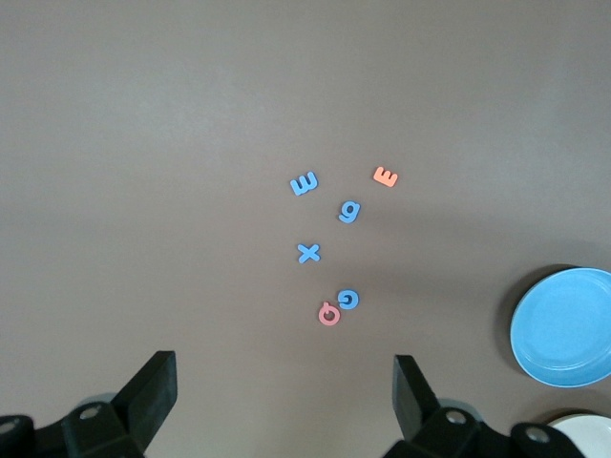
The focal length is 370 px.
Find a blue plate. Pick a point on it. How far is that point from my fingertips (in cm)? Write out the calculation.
Where the fingertips would meet: pixel (285, 372), depth ~ 16.4 cm
Blue plate: pixel (560, 323), depth ~ 58.5 cm
Forward = object depth - fingertip depth = 58.5 - 16.4 = 42.1 cm
Right of the fingertips ~ 41.3 cm
Down from the fingertips ~ 8.3 cm
Straight-line distance = sqrt(forward**2 + right**2 + down**2) = sqrt(42.1**2 + 41.3**2 + 8.3**2) = 59.6 cm
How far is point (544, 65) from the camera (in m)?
0.52
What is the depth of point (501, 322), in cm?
59.1
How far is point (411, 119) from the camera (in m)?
0.54
